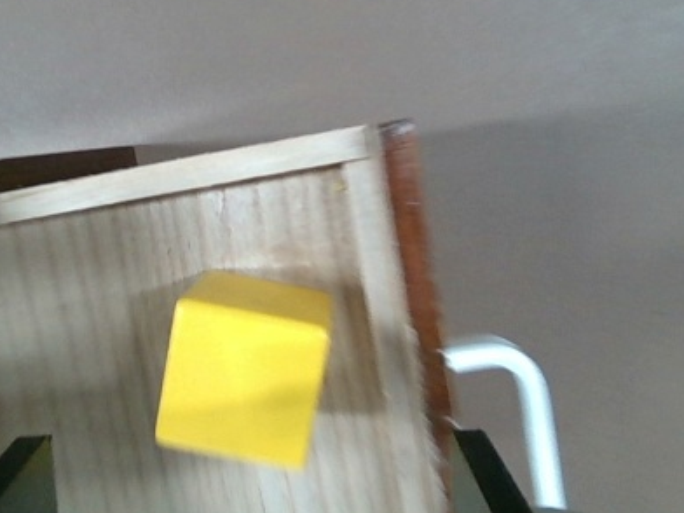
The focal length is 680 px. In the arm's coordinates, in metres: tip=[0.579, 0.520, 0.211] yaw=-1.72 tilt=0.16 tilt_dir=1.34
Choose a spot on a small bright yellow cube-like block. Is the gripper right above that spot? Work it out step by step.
Small bright yellow cube-like block: pixel (250, 337)
Where the gripper would land: (274, 402)
Error right in the image ≈ -0.007 m
Error up in the image ≈ 0.019 m
Image right, in the arm's axes = (cos(yaw), sin(yaw)) = (cos(-1.72), sin(-1.72)) = (-0.149, -0.989)
Image up, in the arm's axes = (-sin(yaw), cos(yaw)) = (0.989, -0.149)
Move = error right · image right + error up · image up = -0.007 · (-0.149, -0.989) + 0.019 · (0.989, -0.149) = (0.020, 0.004) m
Target = tip + move = (0.579, 0.520) + (0.020, 0.004) = (0.599, 0.524) m
Length of the move = √(0.020² + 0.004²) = 0.02040 m
Lined up (within 0.02 m)? 0.02040 ≥ 0.02, so no
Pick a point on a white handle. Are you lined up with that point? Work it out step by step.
White handle: pixel (491, 353)
Where the gripper would land: (274, 402)
Error right in the image ≈ 0.064 m
Error up in the image ≈ 0.002 m
Image right, in the arm's axes = (cos(yaw), sin(yaw)) = (cos(-1.72), sin(-1.72)) = (-0.149, -0.989)
Image up, in the arm's axes = (-sin(yaw), cos(yaw)) = (0.989, -0.149)
Move = error right · image right + error up · image up = 0.064 · (-0.149, -0.989) + 0.002 · (0.989, -0.149) = (-0.008, -0.064) m
Target = tip + move = (0.579, 0.520) + (-0.008, -0.064) = (0.571, 0.456) m
Length of the move = √((-0.008)² + (-0.064)²) = 0.064 m
Lined up (within 0.02 m)? 0.064 ≥ 0.02, so no
